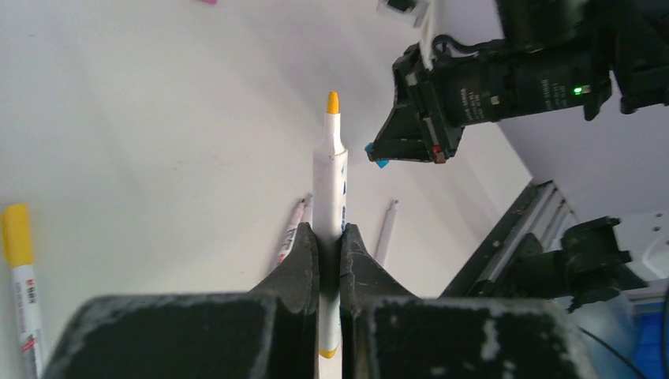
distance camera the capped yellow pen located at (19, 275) 212 mm
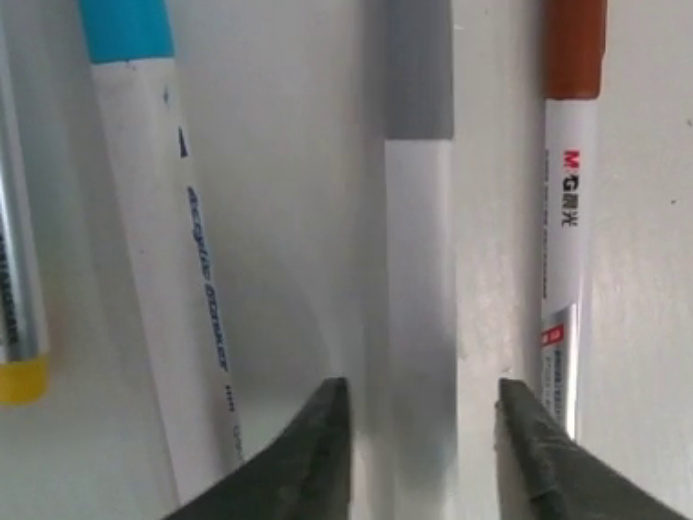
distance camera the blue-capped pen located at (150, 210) 133 mm
